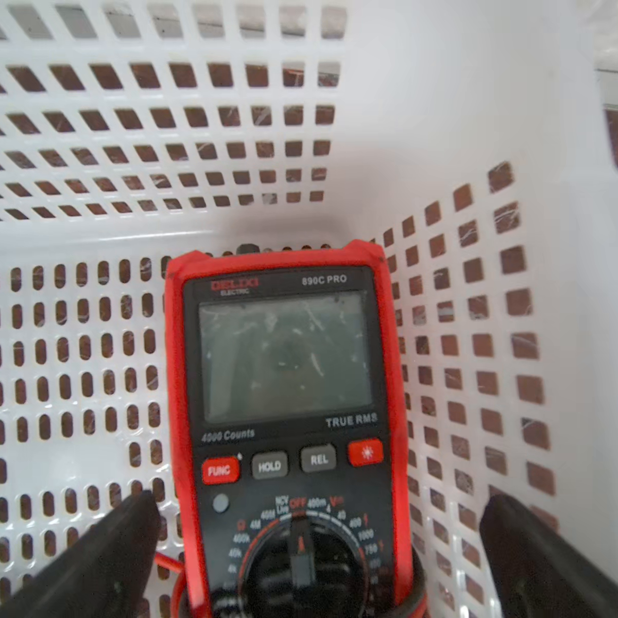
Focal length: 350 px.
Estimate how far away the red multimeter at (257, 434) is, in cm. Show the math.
Physical size ~ 7.8 cm
Edge pixels: (171, 439), (406, 426)
Size in the image = sqrt((406 - 171)**2 + (439 - 426)**2) = 235 px
Distance = focal length * physical size / size in the image = 350 * 7.8 / 235 = 11.6 cm
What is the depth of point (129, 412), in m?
0.163
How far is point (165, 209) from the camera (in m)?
0.155
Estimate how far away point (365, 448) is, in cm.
11.6
